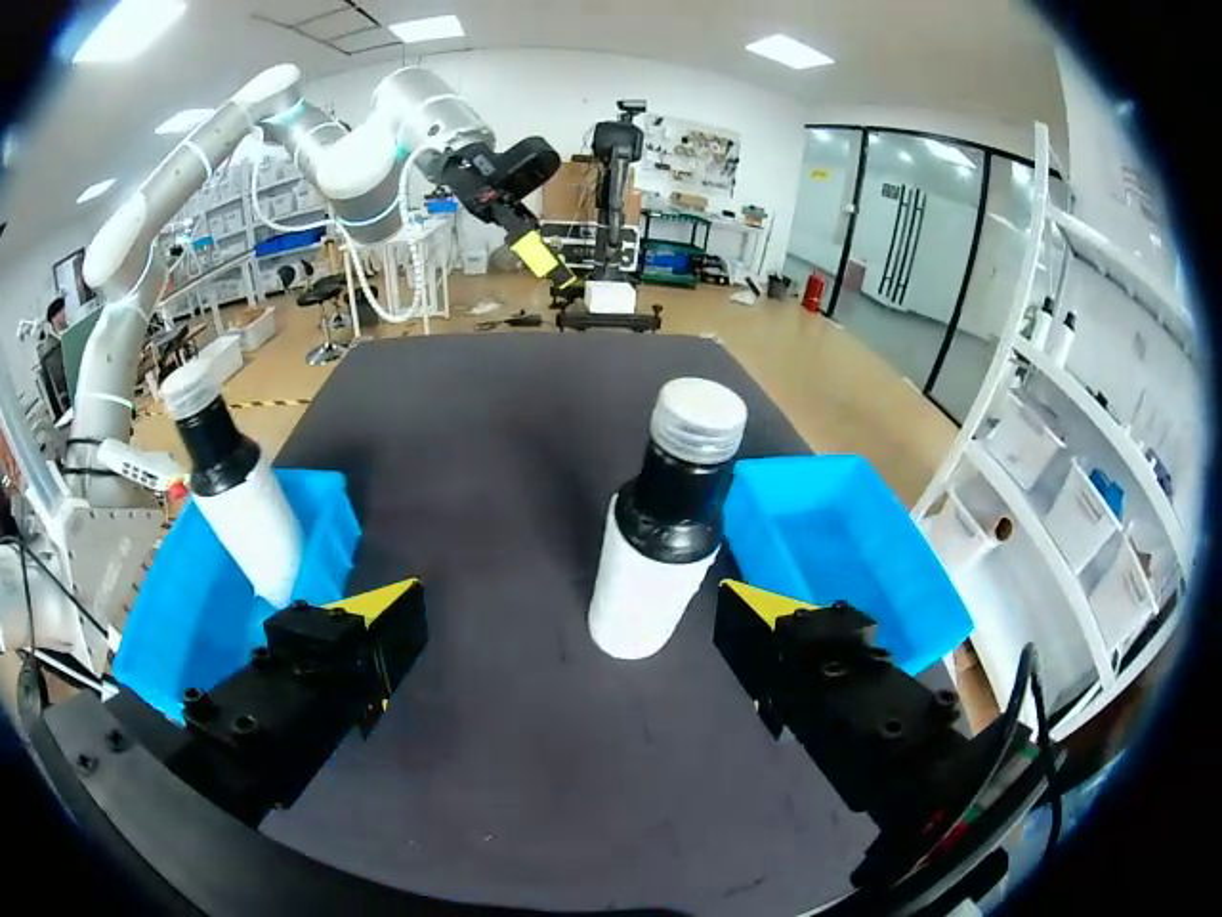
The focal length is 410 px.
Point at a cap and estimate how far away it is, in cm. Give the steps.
Position in the image: (697, 421)
Endpoints: (655, 408), (742, 433)
Span in pixels = √((742 - 655)² + (433 - 408)²) = 91 px
Real span ≈ 3.8 cm
Distance = focal length × real span / span in pixels = 410 × 3.8 / 91 = 17.1 cm
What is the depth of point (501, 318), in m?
2.698
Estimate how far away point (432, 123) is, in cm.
31.3
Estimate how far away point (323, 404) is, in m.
0.470
